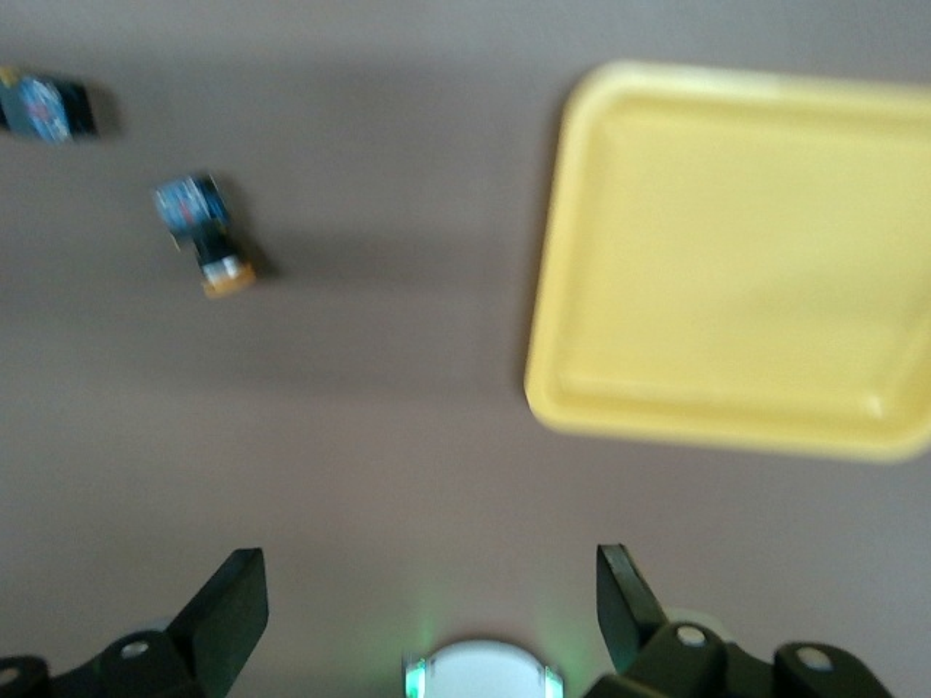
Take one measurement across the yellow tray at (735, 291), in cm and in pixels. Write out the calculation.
Physical size ≈ 27.4 cm
Edges: (724, 444), (758, 74)
Size in the image = √((758 - 724)² + (444 - 74)²) = 372 px
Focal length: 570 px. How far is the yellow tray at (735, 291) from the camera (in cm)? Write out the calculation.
Distance from the camera = focal length × physical size / size in the image = 570 × 27.4 / 372 = 42.0 cm
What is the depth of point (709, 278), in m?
0.417
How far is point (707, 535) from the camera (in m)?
0.544
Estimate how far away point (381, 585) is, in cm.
60.3
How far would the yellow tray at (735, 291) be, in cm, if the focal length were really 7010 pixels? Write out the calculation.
Distance from the camera = focal length × physical size / size in the image = 7010 × 27.4 / 372 = 516.3 cm
